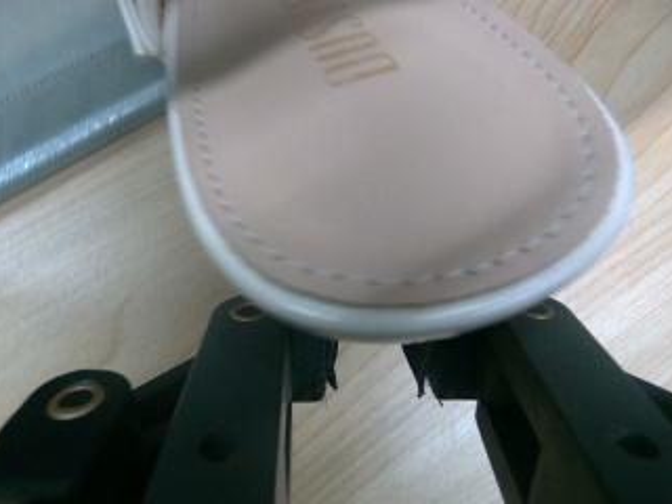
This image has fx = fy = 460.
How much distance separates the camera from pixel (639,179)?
Roughly 15.8cm

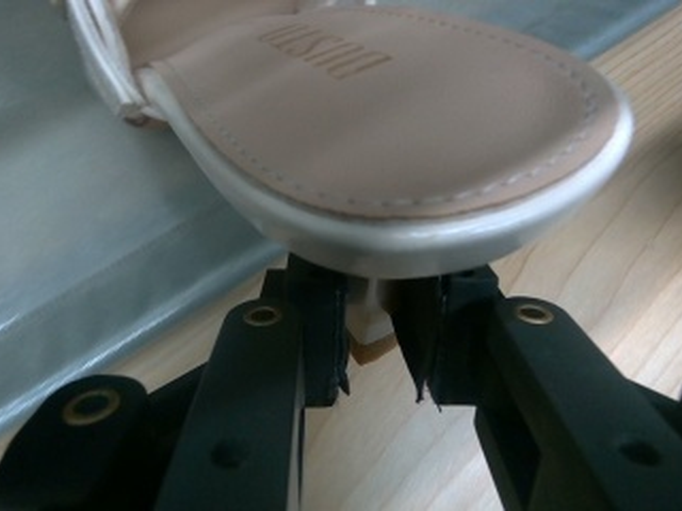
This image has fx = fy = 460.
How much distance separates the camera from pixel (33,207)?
Roughly 15.9cm

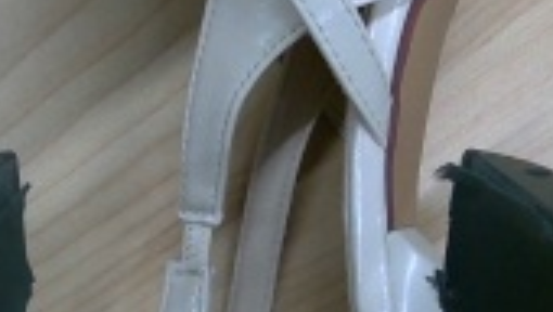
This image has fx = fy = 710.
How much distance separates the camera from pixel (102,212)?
Roughly 18.4cm

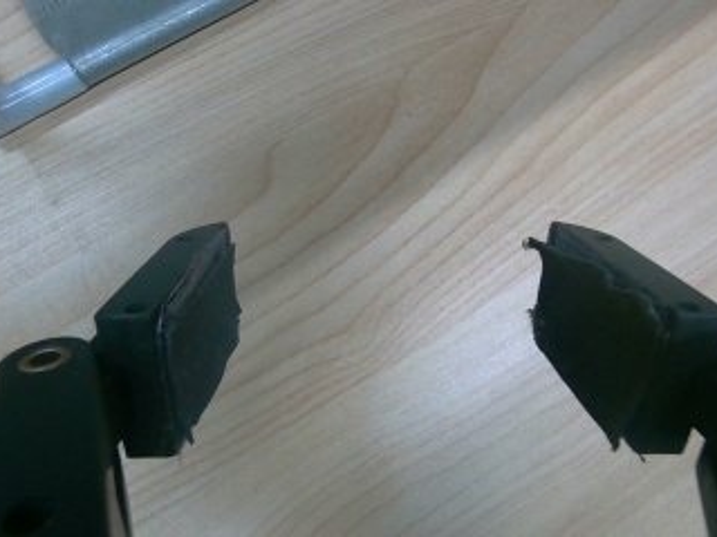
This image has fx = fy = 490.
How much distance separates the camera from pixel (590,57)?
Roughly 18.5cm

